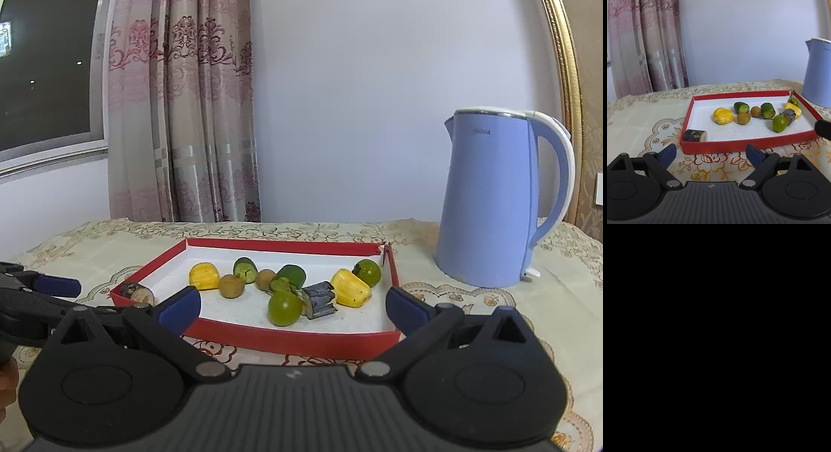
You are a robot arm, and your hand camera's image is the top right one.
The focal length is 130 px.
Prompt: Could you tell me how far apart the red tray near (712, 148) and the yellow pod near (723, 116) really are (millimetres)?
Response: 91 mm

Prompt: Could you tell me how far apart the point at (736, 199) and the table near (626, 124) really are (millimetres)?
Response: 397 mm

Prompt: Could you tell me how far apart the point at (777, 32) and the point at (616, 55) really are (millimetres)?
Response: 1117 mm

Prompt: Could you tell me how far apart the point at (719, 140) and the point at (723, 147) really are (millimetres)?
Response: 39 mm

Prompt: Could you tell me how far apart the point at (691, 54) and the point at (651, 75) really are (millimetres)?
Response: 507 mm

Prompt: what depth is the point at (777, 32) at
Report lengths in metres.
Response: 0.763 m

